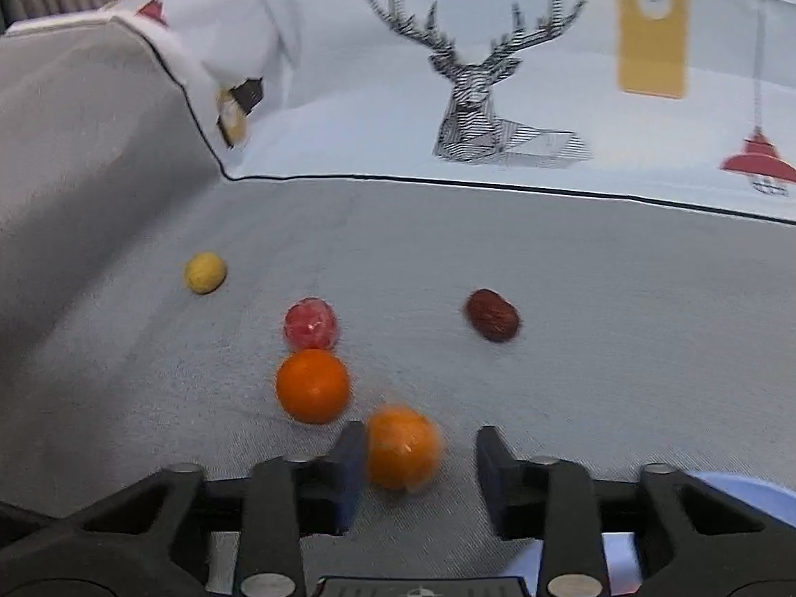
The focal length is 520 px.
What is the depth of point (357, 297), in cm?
30.9
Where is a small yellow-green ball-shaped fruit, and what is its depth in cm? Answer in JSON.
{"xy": [205, 272], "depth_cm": 31.6}
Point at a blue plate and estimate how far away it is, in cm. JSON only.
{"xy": [781, 502], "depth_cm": 17.4}
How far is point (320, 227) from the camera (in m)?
0.355
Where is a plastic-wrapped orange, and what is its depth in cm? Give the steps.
Location: (406, 442)
Opposite edges: (406, 406), (406, 490)
Size in the image = 490 - 406 = 84 px
True size: about 3.6 cm
Depth = focal length * true size / size in the image = 520 * 3.6 / 84 = 22.3 cm
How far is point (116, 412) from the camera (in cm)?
27.0
